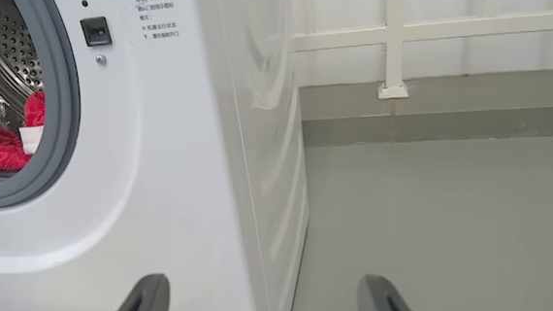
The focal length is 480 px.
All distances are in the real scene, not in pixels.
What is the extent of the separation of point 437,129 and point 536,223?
1.288 ft

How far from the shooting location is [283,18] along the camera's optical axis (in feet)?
2.338

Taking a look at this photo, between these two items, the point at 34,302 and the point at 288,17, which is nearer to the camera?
the point at 34,302

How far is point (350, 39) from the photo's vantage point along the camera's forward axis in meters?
1.255

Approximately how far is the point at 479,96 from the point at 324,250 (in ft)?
2.102

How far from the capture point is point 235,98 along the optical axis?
45.3 cm

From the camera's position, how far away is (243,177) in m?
0.472

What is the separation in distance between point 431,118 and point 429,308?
23.57 inches

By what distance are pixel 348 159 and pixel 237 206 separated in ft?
2.443

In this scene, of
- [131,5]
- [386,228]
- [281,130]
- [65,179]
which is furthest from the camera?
[386,228]

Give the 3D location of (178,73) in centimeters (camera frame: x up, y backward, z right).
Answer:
(6.5, -39.3, -7.9)

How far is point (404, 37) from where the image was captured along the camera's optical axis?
4.088ft

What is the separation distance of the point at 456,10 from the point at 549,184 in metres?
0.503

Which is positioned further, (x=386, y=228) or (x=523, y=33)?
(x=523, y=33)

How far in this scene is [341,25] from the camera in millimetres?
1287

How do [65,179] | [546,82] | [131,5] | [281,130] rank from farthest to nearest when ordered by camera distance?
1. [546,82]
2. [281,130]
3. [65,179]
4. [131,5]

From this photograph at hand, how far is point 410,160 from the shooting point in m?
1.123

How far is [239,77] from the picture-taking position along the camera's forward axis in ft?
1.537

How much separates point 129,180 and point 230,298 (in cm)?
16.7

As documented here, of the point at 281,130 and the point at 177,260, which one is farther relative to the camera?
the point at 281,130

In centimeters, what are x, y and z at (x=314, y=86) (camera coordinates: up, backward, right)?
(19.2, -142.4, 11.1)

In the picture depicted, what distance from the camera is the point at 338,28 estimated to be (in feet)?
4.234

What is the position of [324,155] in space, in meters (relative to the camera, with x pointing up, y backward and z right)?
(-0.004, -1.208, 0.121)
